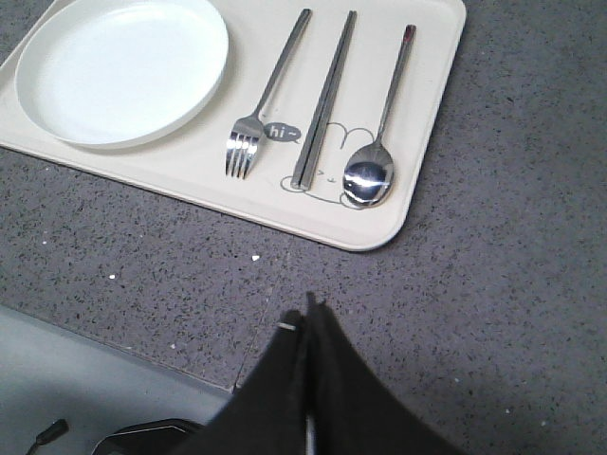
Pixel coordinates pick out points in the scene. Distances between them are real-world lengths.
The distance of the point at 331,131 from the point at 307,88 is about 0.048 m.
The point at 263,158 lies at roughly 0.364 m from the camera.
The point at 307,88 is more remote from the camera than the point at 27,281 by 0.055 m.
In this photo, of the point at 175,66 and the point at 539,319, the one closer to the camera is the point at 539,319.
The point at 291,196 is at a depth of 0.347 m.
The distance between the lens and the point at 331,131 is 0.371 m.
